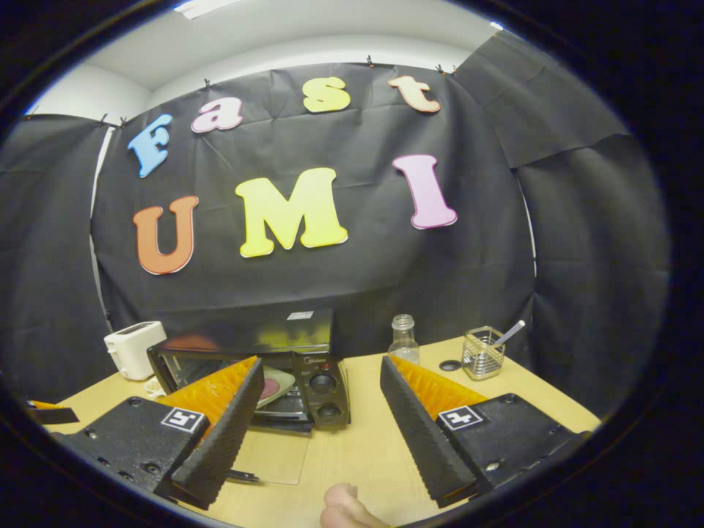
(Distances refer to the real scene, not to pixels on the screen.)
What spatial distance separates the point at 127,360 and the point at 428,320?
98.1cm

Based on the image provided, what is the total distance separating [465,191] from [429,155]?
7.78 inches

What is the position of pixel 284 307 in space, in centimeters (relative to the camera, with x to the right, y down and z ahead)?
(-21.0, 15.8, 71.7)

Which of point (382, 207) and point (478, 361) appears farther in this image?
point (382, 207)

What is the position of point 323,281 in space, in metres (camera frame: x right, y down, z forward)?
(-0.089, 0.061, 0.731)

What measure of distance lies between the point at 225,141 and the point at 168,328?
84.3 centimetres

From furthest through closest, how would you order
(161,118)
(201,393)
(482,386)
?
(161,118) > (482,386) > (201,393)

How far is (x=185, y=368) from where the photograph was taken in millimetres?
334

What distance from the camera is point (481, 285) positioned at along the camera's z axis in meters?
0.767

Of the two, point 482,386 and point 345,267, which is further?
point 345,267

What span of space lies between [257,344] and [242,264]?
0.454 m

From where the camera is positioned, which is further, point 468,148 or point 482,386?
point 468,148

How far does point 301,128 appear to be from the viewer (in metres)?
0.733

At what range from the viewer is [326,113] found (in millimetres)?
740

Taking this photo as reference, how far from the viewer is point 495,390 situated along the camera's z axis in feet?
1.154

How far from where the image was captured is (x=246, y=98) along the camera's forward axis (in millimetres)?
703

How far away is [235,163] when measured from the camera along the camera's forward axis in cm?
70.8

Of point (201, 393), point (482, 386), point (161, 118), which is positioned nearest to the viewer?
point (201, 393)

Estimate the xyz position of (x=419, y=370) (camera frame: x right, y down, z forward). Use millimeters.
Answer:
(42, 70, 123)

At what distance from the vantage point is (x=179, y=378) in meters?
0.302

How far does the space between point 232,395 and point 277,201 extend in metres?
0.732

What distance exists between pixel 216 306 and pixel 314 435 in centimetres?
58.2

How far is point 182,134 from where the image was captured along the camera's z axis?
0.662 m
